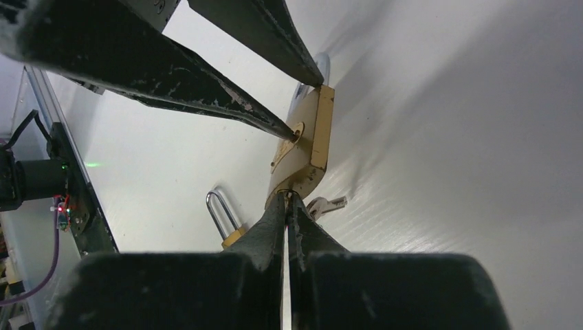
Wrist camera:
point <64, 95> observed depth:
49.8 centimetres
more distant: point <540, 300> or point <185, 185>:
point <185, 185>
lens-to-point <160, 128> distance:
33.4 centimetres
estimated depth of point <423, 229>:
17.7 centimetres
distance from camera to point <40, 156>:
58.2 centimetres
